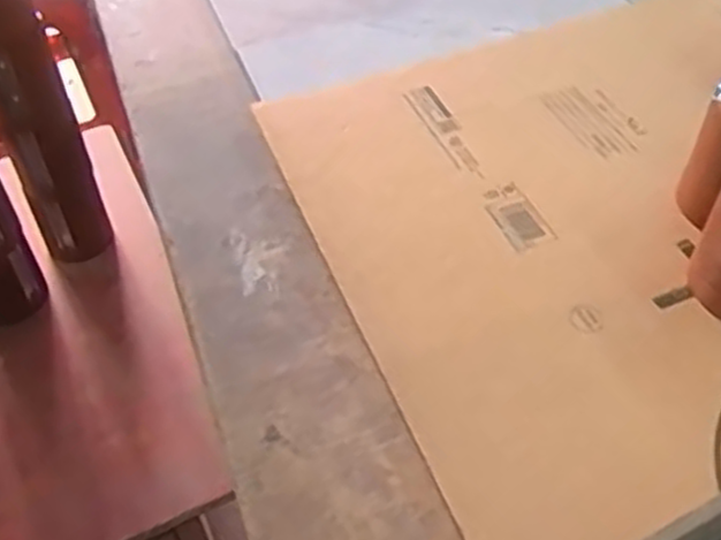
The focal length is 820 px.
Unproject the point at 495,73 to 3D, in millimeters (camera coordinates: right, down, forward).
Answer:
(125, -183, 759)

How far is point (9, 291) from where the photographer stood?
35.18 inches

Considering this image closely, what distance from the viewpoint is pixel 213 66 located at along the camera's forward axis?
80.4 centimetres

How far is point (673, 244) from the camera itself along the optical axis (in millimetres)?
624

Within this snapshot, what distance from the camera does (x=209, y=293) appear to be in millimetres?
628

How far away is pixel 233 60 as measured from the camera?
2.641 feet

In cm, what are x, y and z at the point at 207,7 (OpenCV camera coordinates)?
(-16.3, -28.1, 85.6)

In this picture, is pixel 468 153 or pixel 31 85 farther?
pixel 31 85

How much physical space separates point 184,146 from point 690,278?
0.431 metres

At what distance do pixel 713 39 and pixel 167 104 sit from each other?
524mm

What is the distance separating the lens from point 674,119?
28.29 inches

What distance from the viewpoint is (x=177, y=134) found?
0.744 metres

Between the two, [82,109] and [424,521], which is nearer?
[424,521]

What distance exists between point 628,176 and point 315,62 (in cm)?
30.4

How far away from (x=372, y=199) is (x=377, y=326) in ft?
0.391

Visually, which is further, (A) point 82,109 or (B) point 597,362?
(A) point 82,109

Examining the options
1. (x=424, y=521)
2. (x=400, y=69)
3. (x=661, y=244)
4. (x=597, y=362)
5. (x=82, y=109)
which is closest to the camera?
(x=424, y=521)

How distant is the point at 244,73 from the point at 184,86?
0.061 meters

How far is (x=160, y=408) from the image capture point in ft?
2.698

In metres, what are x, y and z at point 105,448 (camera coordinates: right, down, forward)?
(-0.247, 0.172, 0.800)

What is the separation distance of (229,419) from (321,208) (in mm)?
184

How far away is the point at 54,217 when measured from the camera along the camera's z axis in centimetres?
91.6

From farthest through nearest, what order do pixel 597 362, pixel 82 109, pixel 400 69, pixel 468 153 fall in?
pixel 82 109 → pixel 400 69 → pixel 468 153 → pixel 597 362
